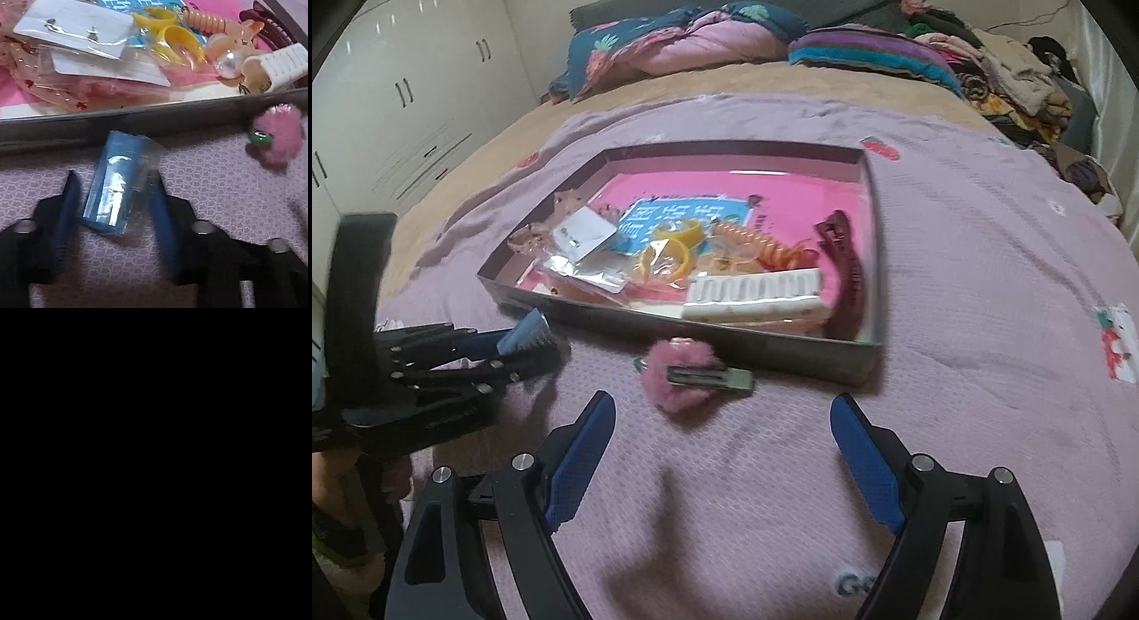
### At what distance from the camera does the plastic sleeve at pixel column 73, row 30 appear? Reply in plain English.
From where the picture was taken, the plastic sleeve at pixel column 73, row 30 is about 12.3 centimetres away.

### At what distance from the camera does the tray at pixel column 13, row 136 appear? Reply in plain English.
From where the picture was taken, the tray at pixel column 13, row 136 is about 10.0 centimetres away.

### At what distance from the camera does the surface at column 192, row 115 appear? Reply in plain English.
From where the picture was taken, the surface at column 192, row 115 is about 13.0 centimetres away.

